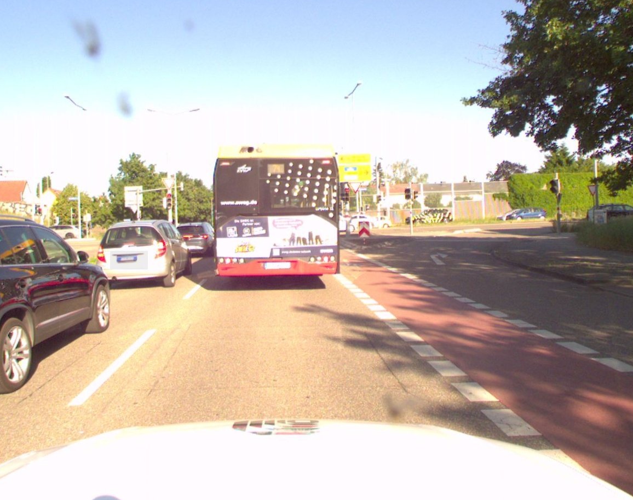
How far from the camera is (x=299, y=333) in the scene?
23.4ft

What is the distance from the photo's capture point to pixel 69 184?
68.3m

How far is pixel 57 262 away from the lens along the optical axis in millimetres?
5981

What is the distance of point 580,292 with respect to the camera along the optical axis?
35.7ft

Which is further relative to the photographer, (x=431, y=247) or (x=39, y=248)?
(x=431, y=247)

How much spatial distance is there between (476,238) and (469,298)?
20821 mm

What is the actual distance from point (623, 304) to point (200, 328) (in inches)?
282

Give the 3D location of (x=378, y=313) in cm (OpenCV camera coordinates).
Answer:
(92, 96, 853)

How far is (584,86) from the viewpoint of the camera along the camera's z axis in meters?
16.6

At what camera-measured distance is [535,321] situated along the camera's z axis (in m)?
7.97

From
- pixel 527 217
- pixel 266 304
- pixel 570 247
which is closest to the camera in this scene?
pixel 266 304

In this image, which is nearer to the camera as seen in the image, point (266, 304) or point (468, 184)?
point (266, 304)

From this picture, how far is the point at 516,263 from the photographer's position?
53.5 ft

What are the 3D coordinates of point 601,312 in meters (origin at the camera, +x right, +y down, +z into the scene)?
(4.33, 0.93, 8.72)

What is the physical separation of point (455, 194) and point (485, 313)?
76011 millimetres

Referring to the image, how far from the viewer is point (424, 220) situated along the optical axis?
4927 centimetres

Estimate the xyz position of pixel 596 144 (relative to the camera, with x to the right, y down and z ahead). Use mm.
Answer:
(9253, -3550, 18581)

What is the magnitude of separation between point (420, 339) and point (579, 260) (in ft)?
33.9

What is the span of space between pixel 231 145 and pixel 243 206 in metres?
1.26

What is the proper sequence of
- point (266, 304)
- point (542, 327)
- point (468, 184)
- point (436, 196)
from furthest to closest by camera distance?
point (436, 196)
point (468, 184)
point (266, 304)
point (542, 327)

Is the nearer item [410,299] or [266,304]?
[266,304]

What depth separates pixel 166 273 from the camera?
1192 cm

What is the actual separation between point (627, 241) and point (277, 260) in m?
13.3
